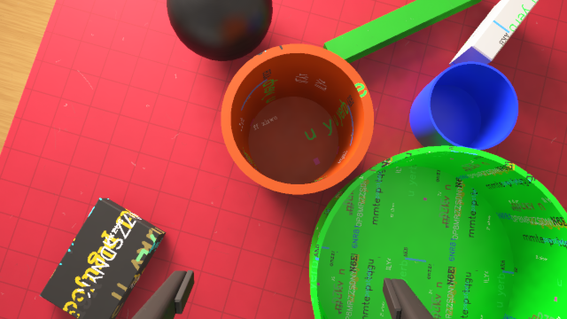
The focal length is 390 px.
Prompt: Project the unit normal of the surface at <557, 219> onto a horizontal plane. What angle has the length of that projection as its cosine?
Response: 2°

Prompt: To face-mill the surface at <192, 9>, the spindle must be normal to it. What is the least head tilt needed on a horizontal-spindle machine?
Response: 54°

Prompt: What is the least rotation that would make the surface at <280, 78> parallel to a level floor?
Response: 88°

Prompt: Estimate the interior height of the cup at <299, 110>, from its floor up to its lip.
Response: 8 centimetres

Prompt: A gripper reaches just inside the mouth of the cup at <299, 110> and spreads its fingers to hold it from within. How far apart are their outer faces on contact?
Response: 7 centimetres

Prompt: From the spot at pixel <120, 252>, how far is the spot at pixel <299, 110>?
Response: 15 centimetres

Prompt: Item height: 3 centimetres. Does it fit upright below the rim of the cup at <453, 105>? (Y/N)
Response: Y

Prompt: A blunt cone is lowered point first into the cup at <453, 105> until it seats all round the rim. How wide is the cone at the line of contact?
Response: 5 centimetres

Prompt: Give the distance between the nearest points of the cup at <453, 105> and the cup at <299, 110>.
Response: 4 centimetres

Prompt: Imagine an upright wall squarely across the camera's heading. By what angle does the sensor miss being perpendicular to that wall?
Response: 6°

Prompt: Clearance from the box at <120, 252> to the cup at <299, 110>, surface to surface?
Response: 7 centimetres

